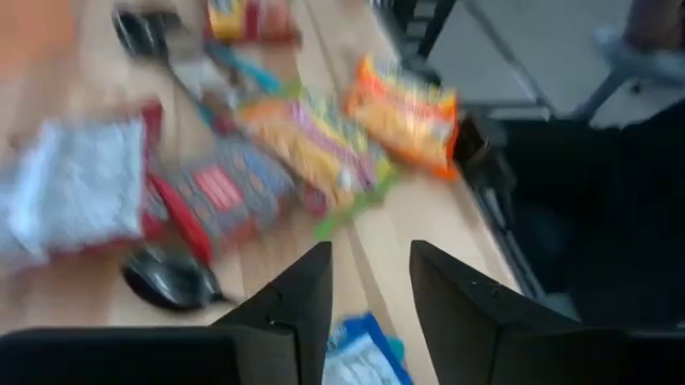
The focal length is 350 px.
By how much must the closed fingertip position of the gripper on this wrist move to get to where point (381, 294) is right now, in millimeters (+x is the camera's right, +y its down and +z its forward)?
(19, 60, 168)

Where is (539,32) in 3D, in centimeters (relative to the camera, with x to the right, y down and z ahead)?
(143.8, -120.2, 252.6)

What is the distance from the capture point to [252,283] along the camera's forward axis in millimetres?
260

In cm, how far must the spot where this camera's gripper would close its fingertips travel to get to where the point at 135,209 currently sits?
17.4

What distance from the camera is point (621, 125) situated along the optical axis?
2.526 feet

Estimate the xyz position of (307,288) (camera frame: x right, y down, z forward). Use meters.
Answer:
(-0.008, 0.019, 0.072)

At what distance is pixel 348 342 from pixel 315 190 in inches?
4.47

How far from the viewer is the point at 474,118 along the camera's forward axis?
35.0cm

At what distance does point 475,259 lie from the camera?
0.32 meters

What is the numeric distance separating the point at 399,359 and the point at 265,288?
7.90 inches

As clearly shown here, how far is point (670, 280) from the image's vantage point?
1.891 ft

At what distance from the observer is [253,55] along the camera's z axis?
402 millimetres

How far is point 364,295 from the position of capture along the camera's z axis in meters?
0.27

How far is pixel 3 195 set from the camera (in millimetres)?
203

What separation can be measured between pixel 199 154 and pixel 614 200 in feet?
2.57

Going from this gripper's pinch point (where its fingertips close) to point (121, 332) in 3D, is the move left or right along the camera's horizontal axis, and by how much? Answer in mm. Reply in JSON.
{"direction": "left", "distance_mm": 33}

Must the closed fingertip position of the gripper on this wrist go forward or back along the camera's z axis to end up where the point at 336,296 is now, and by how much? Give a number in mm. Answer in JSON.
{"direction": "forward", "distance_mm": 159}

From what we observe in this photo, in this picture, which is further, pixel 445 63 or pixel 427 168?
pixel 445 63

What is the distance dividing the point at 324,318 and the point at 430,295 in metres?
0.03

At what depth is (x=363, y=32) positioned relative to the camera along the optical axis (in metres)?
0.48

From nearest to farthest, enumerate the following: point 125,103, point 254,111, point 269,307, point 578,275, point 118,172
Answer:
point 269,307 < point 118,172 < point 254,111 < point 125,103 < point 578,275

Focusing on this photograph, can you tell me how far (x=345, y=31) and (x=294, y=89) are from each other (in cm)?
14.6

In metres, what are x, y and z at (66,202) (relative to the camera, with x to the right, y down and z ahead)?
(-0.164, 0.004, 0.202)

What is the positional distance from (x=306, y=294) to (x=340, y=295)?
208 millimetres

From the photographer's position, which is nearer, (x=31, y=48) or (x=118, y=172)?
(x=118, y=172)

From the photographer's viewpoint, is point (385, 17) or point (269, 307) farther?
point (385, 17)

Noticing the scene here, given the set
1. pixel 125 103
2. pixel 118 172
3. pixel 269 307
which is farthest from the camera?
pixel 125 103
